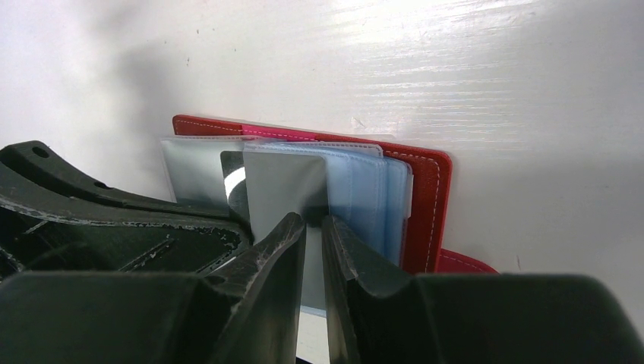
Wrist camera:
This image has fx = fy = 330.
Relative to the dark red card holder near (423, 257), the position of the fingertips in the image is higher.
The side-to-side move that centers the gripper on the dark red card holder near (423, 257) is 46 mm to the right.
